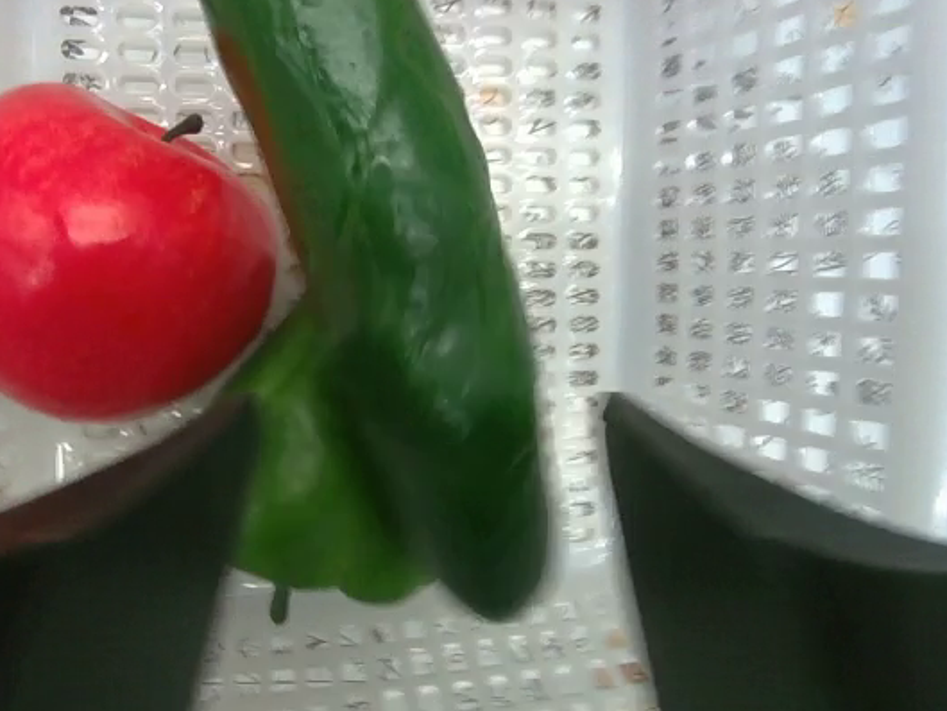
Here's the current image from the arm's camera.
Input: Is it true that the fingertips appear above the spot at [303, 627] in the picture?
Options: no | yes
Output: yes
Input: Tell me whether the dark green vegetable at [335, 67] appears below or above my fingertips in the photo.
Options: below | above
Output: above
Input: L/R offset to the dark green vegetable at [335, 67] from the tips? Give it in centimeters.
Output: 1.4 cm left
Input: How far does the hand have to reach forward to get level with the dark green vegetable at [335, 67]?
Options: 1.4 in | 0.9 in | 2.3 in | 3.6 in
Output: 0.9 in
